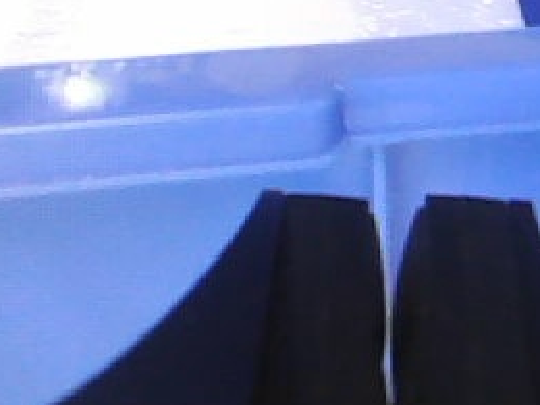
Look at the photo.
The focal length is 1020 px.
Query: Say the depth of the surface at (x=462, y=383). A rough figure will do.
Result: approximately 9 cm
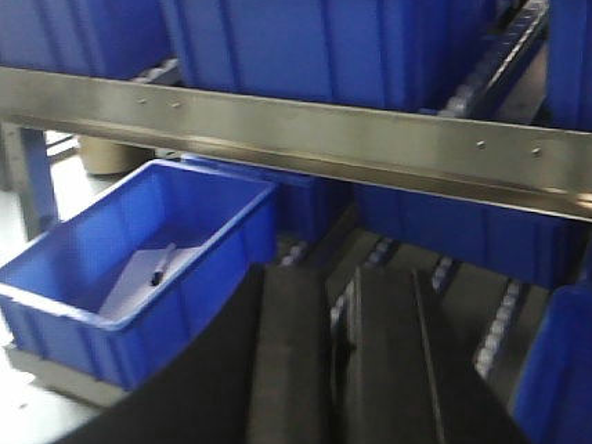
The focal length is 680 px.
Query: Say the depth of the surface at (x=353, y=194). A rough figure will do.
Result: approximately 170 cm
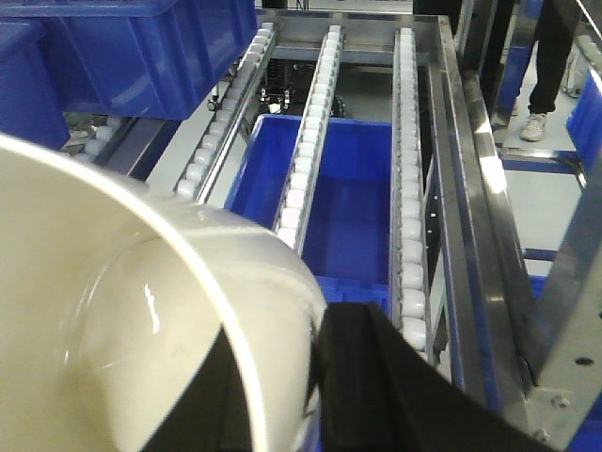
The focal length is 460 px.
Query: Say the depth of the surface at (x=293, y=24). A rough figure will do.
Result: approximately 100 cm
